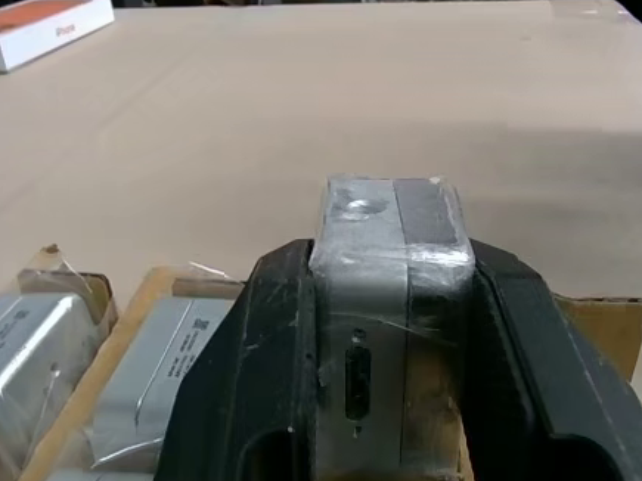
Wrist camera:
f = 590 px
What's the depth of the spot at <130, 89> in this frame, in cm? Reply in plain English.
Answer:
The spot at <130, 89> lies at roughly 42.9 cm from the camera.
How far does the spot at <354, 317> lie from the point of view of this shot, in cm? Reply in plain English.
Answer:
The estimated depth of the spot at <354, 317> from the camera is 8.2 cm.
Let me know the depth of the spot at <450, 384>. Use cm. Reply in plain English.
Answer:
The camera sees the spot at <450, 384> at a depth of 8.6 cm.
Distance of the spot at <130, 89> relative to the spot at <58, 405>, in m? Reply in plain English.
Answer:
The distance of the spot at <58, 405> from the spot at <130, 89> is about 0.339 m.
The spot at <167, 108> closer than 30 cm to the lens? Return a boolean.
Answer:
false
